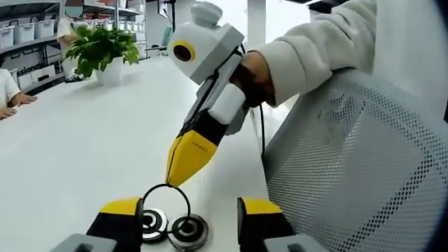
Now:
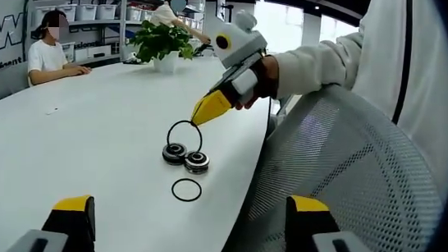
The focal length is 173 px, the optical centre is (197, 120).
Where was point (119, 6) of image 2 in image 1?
[57, 20]
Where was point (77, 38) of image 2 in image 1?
[19, 63]
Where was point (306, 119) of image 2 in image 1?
[322, 122]
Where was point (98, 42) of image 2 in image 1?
[41, 63]
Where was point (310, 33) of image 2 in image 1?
[256, 16]
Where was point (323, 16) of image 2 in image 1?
out of view
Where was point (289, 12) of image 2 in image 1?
[232, 0]
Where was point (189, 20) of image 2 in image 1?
[131, 23]
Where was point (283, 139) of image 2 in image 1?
[293, 154]
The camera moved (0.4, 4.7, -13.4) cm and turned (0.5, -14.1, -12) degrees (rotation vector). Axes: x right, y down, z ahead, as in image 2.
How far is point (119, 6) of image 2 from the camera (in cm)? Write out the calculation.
In image 1: (57, 20)
Lens distortion: too large to triangulate
Estimated depth ≈ 211.6 cm
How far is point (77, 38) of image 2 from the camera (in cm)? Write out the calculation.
In image 1: (19, 63)
Lens distortion: too large to triangulate
Estimated depth ≈ 202.1 cm
